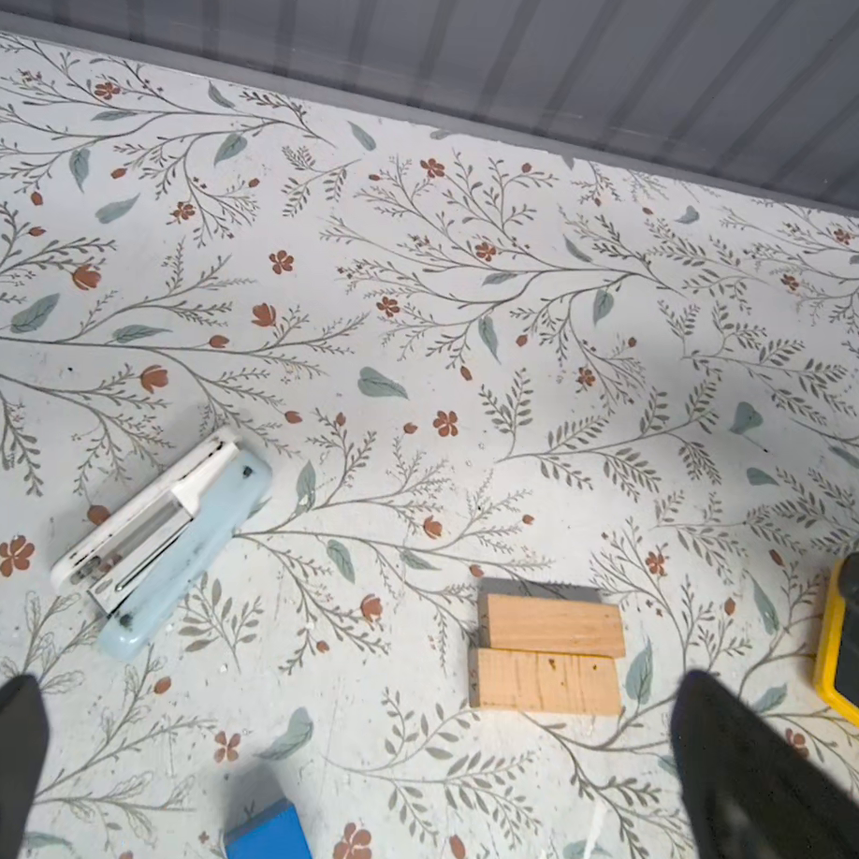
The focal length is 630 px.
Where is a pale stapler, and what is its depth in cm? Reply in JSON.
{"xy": [154, 545], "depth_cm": 29.0}
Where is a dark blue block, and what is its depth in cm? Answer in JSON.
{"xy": [267, 846], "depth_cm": 24.6}
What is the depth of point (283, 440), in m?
0.35
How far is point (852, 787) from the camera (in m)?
0.34
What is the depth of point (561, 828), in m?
0.30
